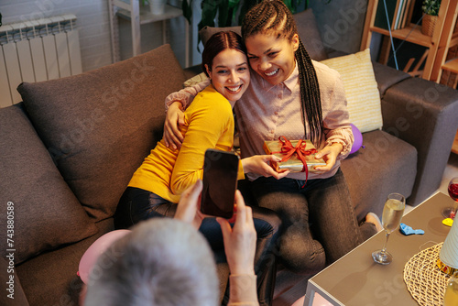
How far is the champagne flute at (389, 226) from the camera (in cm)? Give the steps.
Edges: (398, 193), (380, 264)
Real span ≈ 23.1 cm
Span in pixels = √((398 - 380)² + (264 - 193)²) = 73 px
Focal length ≈ 450 px
Depth = focal length · real span / span in pixels = 450 · 23.1 / 73 = 142.4 cm
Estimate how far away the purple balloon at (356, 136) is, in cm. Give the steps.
Edges: (351, 123), (351, 154)
Real span ≈ 14.5 cm
Span in pixels = 154 - 123 = 31 px
Depth = focal length · real span / span in pixels = 450 · 14.5 / 31 = 210.5 cm
